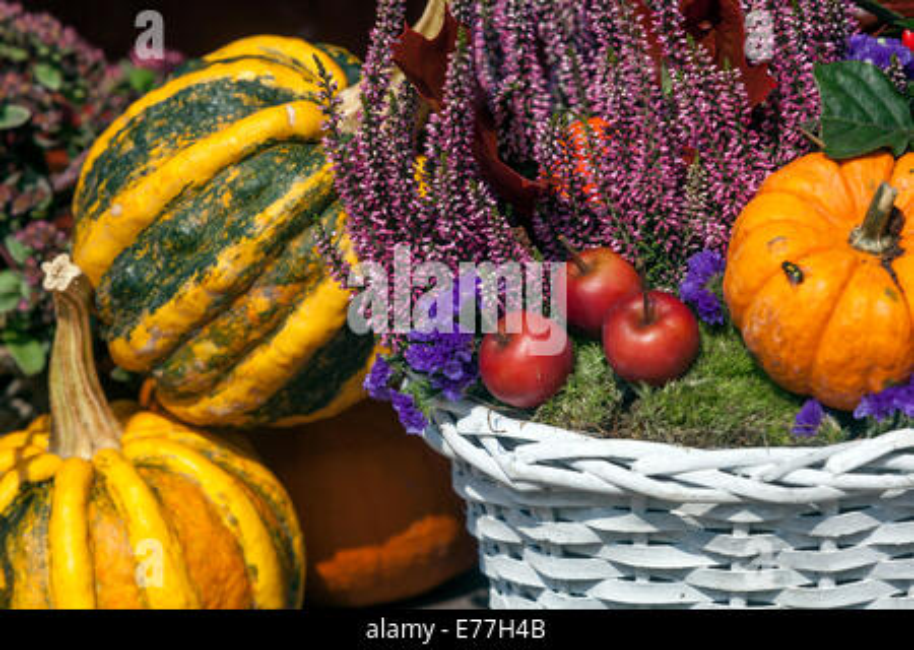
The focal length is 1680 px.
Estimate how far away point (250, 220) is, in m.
0.694
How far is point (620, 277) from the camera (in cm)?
62.1
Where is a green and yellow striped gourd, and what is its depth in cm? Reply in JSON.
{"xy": [224, 240], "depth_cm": 69.5}
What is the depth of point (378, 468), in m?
0.788
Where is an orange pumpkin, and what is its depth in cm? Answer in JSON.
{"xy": [370, 508], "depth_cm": 78.5}
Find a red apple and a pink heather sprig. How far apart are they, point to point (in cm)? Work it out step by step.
Red apple: at (525, 360), depth: about 60.2 cm
Pink heather sprig: at (462, 177), depth: about 62.8 cm
Gap in the image plane: about 7.1 cm
Depth gap = 62.8 - 60.2 = 2.6 cm
Straight-line distance = sqrt(gap in the image plane^2 + depth gap^2) = sqrt(7.1^2 + 2.6^2) = 7.6 cm
